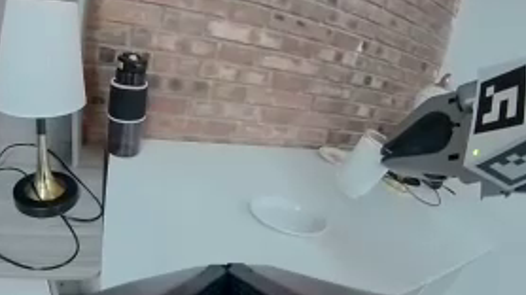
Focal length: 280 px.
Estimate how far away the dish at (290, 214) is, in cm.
60.8
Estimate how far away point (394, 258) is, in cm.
53.8
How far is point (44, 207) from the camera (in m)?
0.47
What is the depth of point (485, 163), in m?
0.18
